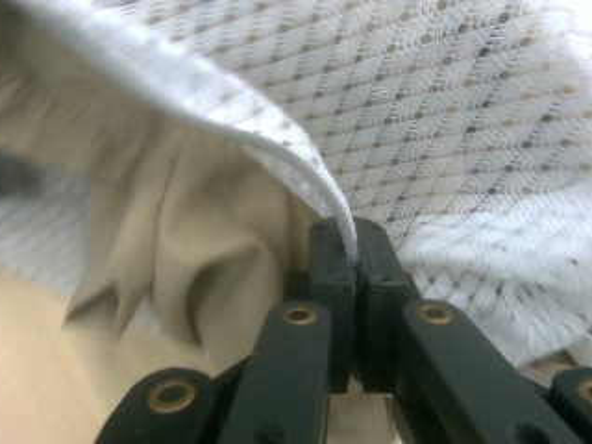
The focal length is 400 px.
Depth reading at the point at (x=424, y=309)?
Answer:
approximately 2.8 in
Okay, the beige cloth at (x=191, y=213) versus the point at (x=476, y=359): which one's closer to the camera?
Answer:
the point at (x=476, y=359)
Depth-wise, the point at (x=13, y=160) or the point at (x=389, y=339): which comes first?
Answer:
the point at (x=389, y=339)
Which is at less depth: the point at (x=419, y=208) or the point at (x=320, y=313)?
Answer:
the point at (x=320, y=313)
